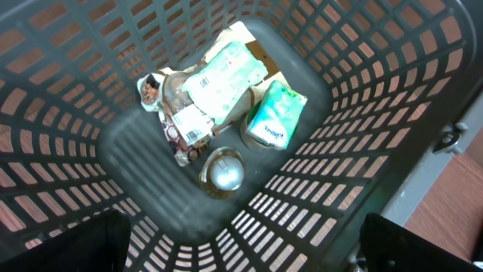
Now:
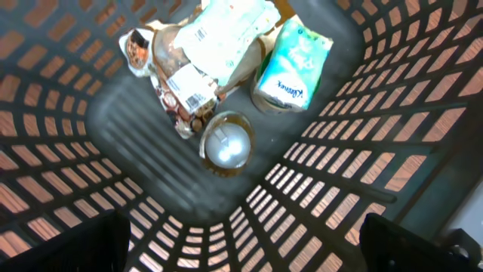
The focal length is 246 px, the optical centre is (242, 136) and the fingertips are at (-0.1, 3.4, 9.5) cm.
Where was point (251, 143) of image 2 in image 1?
[244, 172]
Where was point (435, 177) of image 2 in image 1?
[367, 199]
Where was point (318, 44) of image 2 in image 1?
[296, 100]
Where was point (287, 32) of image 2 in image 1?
[273, 89]
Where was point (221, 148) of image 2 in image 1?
[222, 174]
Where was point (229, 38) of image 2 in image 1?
[226, 87]
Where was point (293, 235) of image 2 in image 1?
[272, 246]
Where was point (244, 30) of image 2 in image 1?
[239, 82]
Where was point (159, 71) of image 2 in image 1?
[166, 108]
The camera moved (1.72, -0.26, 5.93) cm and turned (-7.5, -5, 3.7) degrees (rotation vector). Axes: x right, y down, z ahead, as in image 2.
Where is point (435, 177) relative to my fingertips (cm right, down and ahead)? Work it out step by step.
In image 1: (367, 199)
Lens distortion: small
Corrected for the turn = (367, 199) rotated by (7.5, 5, -3.7) degrees = (395, 159)
Disparity in x = 395 - 435 = -40 px
Pixels from centre = 395 - 242 = 153 px
Depth = (focal length * move right - pixels from centre * move ahead) / disparity = (246 * 1.72 - 153 * 5.93) / (-40) = (423.12 - 907.29) / (-40) = -484.17 / (-40) = 12.1 cm
Right of the camera = (x - centre x) * depth / focal length = (435 - 242) * 12.1 / 246 = 9.5 cm
Down from the camera = (y - centre y) * depth / focal length = (177 - 136) * 12.1 / 246 = 2.0 cm
Offset = (right, down, depth) - fingertips = (9.5, 2.0, 12.1) - (-0.1, 3.4, 9.5) = (9.6, -1.4, 2.6) cm
Between the fingers? no
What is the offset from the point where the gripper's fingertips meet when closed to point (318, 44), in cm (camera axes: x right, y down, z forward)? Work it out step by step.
In image 1: (296, 100)
Lens distortion: small
Corrected for the turn = (296, 100) rotated by (7.5, 5, -3.7) degrees = (317, 61)
Disparity in y = 61 - 44 = 17 px
Pixels from centre = 61 - 136 = -75 px
Depth = (focal length * move down - pixels from centre * move ahead) / disparity = (246 * (-0.26) - (-75) * 5.93) / 17 = (-63.96 - (-444.75)) / 17 = 380.79 / 17 = 22.4 cm
Right of the camera = (x - centre x) * depth / focal length = (318 - 242) * 22.4 / 246 = 6.9 cm
Down from the camera = (y - centre y) * depth / focal length = (44 - 136) * 22.4 / 246 = -8.4 cm
Offset = (right, down, depth) - fingertips = (6.9, -8.4, 22.4) - (-0.1, 3.4, 9.5) = (7.0, -11.8, 12.9) cm
Between the fingers? no
